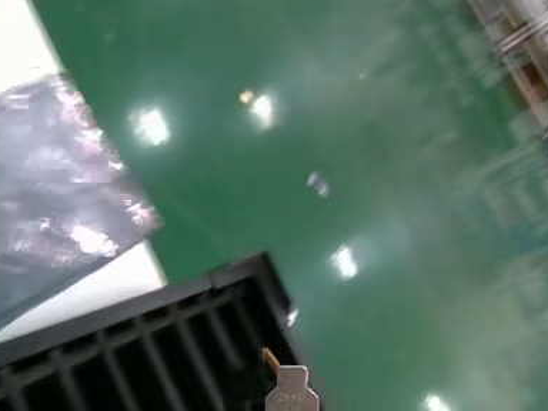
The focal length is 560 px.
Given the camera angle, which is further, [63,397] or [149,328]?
[149,328]

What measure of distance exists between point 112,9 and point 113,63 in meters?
0.263

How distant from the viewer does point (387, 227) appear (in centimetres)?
275.2

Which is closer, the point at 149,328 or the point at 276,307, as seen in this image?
the point at 149,328

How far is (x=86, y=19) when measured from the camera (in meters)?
1.914

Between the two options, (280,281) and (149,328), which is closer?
(149,328)

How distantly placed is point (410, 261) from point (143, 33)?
1.617 meters

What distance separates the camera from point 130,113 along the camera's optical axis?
73.39 inches

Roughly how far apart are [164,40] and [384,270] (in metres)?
1.370

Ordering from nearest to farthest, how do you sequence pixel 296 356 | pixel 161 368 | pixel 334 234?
1. pixel 161 368
2. pixel 296 356
3. pixel 334 234

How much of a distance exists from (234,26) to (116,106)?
38.63 inches

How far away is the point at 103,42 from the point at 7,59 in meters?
1.356

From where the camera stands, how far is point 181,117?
6.690 ft

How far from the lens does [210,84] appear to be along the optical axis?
7.407 ft

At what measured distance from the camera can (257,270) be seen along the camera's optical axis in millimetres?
543

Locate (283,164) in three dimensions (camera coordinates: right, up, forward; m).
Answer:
(0.038, 0.169, 2.368)

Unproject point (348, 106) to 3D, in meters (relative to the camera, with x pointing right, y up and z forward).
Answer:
(0.404, 0.533, 3.066)

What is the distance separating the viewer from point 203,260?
1796mm

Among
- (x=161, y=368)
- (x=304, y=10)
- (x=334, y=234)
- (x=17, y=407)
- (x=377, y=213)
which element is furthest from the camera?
(x=304, y=10)

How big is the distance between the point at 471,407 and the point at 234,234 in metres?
1.482

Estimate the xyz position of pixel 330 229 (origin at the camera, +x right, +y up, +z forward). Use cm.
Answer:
(23.9, -10.3, 239.6)

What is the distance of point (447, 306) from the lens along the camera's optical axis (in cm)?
283.5

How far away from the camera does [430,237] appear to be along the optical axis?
303.6 cm
